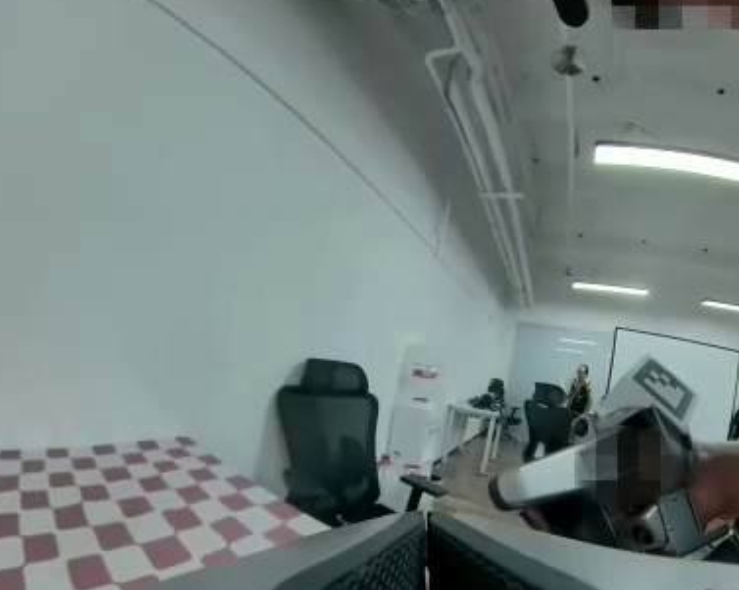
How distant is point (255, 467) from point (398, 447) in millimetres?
1126

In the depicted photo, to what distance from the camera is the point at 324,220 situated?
1.501 m

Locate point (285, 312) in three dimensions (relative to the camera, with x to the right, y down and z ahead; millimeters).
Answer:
(-370, 71, 1314)

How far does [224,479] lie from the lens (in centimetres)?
66.7

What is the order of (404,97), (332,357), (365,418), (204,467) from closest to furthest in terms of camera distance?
(204,467) → (365,418) → (332,357) → (404,97)

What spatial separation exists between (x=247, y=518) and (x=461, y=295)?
9.521 ft

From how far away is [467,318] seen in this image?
3.278 meters

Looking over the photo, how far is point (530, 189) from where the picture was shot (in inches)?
128.33

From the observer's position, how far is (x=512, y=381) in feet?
14.178

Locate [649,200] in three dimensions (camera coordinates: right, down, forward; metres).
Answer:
(3.169, -1.320, 2.591)

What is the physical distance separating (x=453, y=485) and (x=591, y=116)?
12.002 feet

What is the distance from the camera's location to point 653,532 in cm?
9.5

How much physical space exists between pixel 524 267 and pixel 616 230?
1.573 m

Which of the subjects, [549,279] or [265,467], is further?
[549,279]

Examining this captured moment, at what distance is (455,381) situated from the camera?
3038 millimetres

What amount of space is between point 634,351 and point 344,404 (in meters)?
2.165

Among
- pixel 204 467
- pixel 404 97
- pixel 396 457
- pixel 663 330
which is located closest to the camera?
pixel 204 467

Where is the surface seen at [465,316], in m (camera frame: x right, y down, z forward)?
(1.071, 0.221, 3.209)

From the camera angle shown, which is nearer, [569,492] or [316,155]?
[569,492]

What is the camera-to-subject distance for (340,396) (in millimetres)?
1357

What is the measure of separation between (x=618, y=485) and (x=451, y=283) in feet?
9.285

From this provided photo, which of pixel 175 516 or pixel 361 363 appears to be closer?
pixel 175 516

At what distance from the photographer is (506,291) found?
185.38 inches
